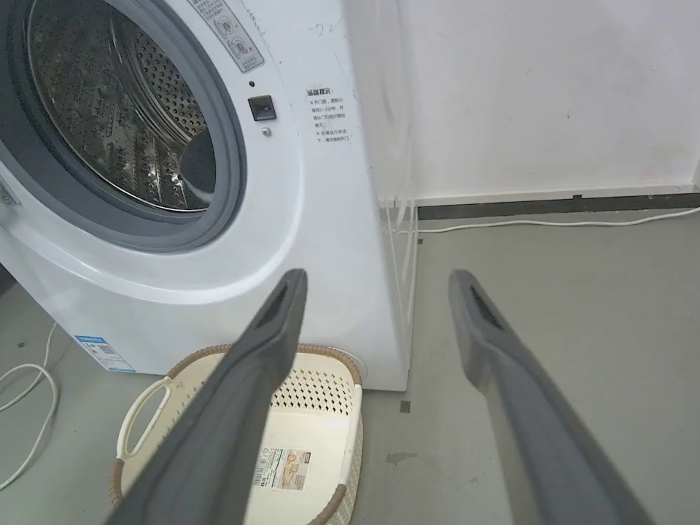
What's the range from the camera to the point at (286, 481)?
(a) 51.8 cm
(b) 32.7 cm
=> a
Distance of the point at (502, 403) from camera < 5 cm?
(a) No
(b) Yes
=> a
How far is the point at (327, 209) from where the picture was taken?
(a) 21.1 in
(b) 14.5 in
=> b
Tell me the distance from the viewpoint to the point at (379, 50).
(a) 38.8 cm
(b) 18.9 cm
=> a
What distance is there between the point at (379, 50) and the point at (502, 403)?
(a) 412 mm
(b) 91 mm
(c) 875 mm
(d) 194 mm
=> a
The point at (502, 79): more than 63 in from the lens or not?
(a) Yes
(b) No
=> b
